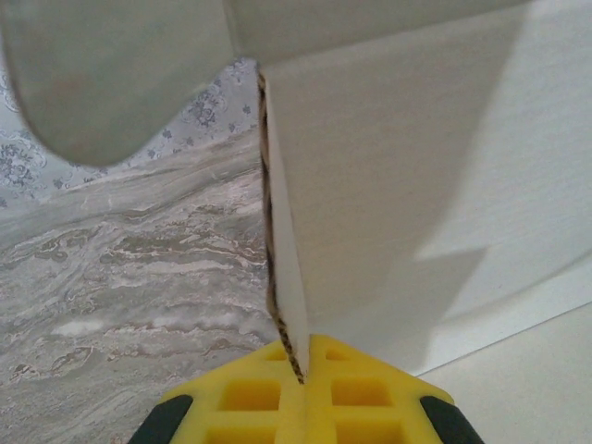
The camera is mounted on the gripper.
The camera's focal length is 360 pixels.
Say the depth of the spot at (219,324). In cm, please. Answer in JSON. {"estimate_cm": 21.1}
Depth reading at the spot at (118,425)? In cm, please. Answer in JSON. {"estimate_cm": 16.7}
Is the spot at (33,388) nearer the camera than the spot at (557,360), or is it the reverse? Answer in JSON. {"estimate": "spot at (557,360)"}
